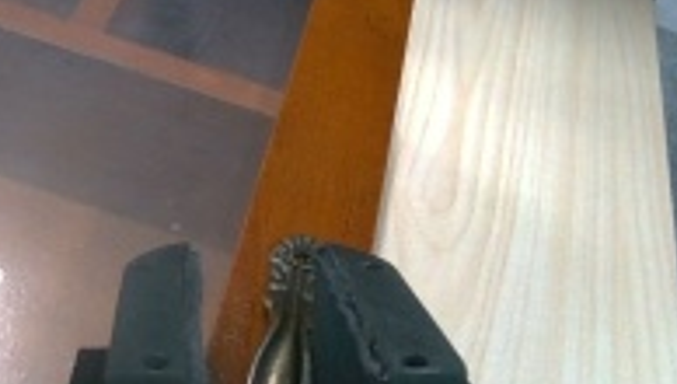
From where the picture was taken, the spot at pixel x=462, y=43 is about 286 mm away.
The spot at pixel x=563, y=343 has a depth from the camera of 217 mm.
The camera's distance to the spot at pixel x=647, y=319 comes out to 233 mm.
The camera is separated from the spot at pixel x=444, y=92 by 267 mm.
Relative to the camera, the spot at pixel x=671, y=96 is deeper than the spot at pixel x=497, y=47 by 1432 mm.
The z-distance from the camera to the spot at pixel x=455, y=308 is 212 mm.
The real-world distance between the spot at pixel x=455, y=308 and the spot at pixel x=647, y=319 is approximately 59 mm.
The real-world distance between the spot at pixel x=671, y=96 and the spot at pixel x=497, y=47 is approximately 1560 mm.
